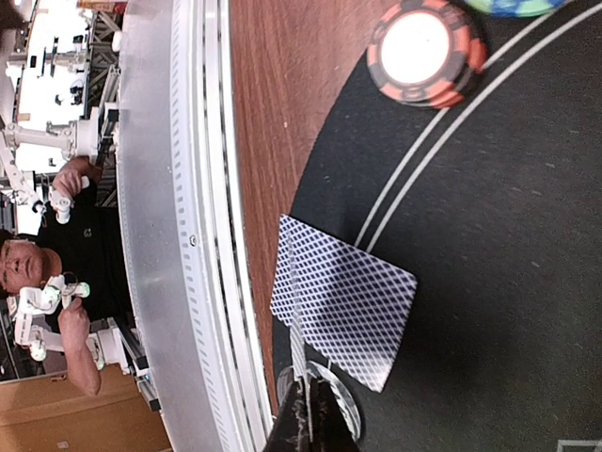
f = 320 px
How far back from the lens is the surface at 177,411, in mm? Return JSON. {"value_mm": 451}
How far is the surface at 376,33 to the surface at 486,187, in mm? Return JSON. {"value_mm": 68}
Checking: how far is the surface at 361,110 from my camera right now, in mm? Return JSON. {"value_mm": 125}
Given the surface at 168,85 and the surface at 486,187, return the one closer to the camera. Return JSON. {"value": "surface at 486,187"}
